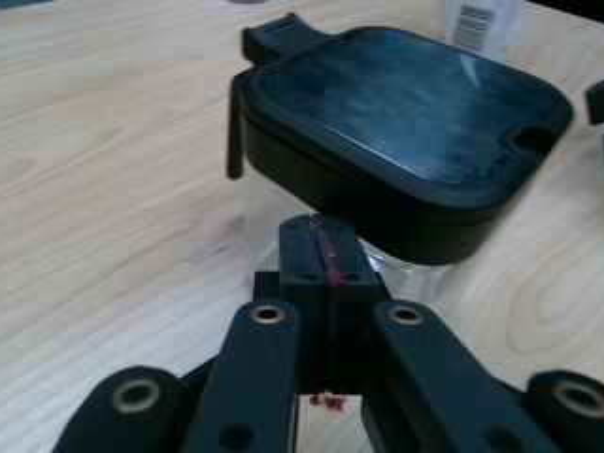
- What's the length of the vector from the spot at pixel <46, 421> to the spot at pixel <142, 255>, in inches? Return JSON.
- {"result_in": 2.8}
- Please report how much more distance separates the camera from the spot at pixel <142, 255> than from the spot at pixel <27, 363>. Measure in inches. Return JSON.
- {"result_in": 1.5}
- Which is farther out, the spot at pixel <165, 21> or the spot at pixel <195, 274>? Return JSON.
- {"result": "spot at pixel <165, 21>"}
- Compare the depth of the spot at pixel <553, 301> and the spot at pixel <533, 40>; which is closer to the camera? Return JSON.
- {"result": "spot at pixel <553, 301>"}
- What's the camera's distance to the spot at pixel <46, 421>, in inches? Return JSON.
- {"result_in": 4.9}
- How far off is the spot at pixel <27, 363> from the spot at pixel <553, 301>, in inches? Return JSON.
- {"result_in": 8.1}
